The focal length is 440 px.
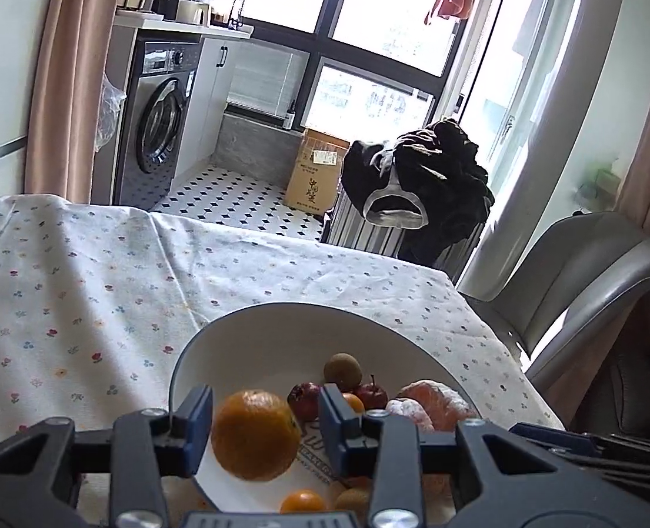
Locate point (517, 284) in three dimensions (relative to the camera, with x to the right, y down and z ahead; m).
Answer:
(0.577, 0.055, 1.218)

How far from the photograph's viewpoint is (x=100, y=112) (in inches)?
46.81

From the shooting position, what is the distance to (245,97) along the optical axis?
269.1cm

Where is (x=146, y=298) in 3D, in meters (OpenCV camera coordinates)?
(-0.140, 0.027, 0.325)

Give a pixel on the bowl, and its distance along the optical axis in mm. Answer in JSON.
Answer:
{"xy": [273, 318], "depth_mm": 304}

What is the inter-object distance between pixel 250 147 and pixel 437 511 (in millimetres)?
2698

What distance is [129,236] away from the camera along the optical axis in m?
0.399

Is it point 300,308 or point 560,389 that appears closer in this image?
point 300,308

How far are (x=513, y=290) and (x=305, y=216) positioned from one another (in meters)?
1.484

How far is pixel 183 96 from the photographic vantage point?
6.021 feet

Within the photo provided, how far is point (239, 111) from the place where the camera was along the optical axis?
270.7cm

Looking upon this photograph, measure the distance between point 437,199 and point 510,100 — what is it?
0.631 meters

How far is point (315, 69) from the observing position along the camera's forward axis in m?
2.582

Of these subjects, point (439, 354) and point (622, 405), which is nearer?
point (439, 354)

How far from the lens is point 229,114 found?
264.7 centimetres

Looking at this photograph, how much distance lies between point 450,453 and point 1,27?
3.556 ft

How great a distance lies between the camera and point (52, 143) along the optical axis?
3.206 ft

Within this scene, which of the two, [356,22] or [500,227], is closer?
[500,227]
